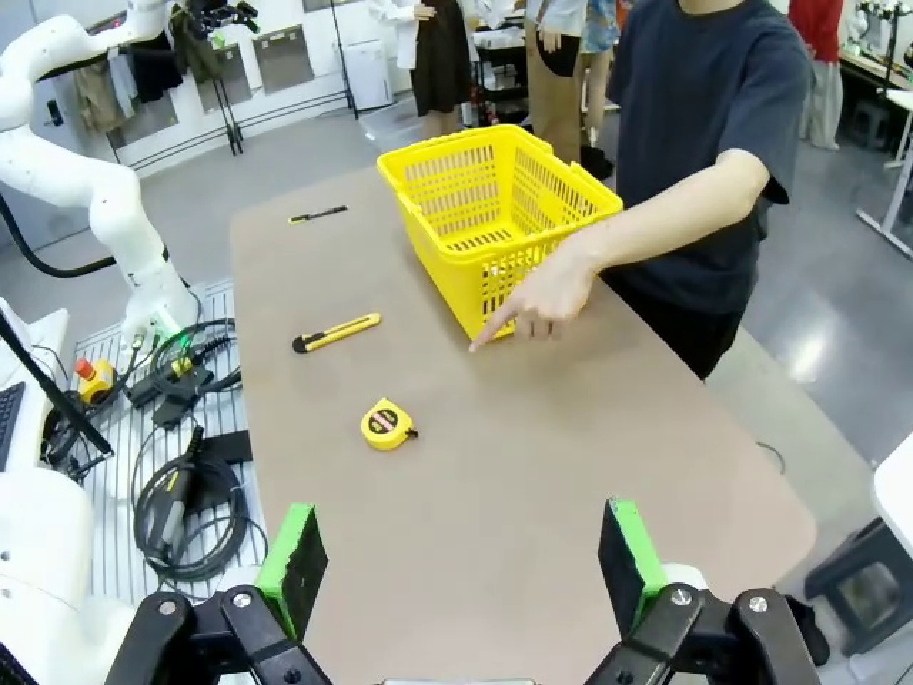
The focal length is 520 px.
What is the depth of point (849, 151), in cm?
307.6
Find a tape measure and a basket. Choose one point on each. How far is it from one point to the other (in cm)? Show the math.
Tape measure: at (388, 423), depth ≈ 64.3 cm
Basket: at (529, 249), depth ≈ 61.4 cm
Difference in the image plane ≈ 27.5 cm
Depth difference = 64.3 − 61.4 = 2.9 cm
Straight-line distance = √(difference in the image plane² + depth difference²) = √(27.5² + 2.9²) = 27.7 cm
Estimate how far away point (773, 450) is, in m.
1.528
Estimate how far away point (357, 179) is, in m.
1.181
